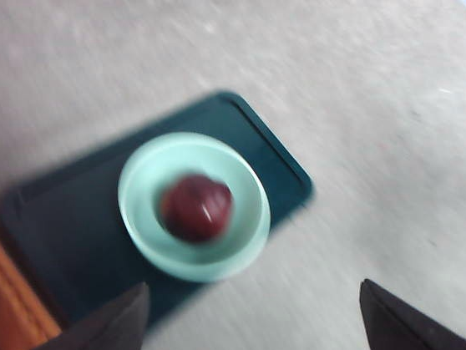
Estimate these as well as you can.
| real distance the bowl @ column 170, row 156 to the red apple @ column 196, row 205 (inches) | 2.3 |
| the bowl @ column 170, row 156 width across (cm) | 12.1 |
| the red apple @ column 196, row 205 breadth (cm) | 6.3 |
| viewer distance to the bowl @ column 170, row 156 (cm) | 34.4 |
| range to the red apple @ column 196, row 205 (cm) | 31.6 |
